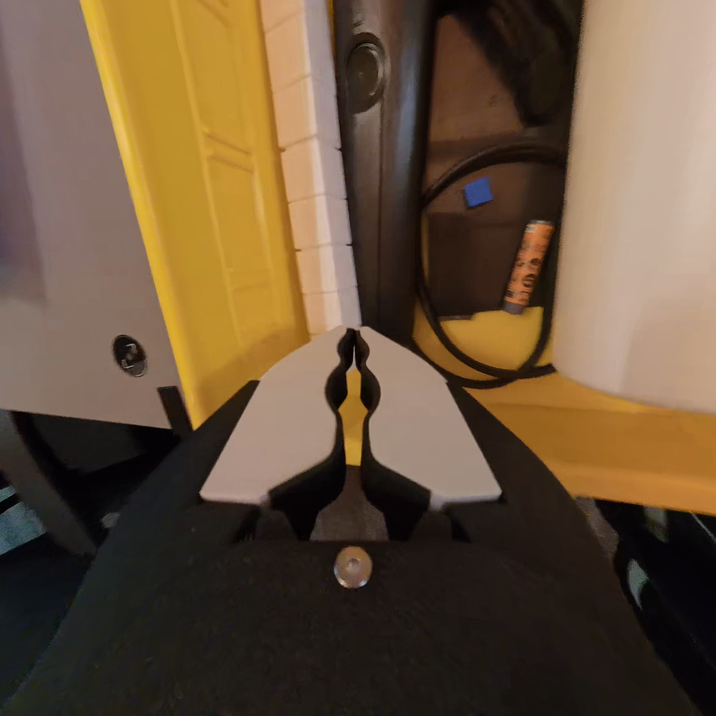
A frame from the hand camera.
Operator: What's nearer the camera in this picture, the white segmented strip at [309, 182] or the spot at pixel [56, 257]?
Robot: white segmented strip at [309, 182]
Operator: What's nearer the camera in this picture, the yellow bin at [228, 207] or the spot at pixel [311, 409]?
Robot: spot at pixel [311, 409]
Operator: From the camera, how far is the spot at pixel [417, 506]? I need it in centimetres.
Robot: 7
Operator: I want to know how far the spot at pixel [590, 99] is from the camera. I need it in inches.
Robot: 4
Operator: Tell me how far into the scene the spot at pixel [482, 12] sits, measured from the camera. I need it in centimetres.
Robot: 13
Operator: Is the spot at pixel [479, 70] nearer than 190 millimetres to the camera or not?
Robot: Yes
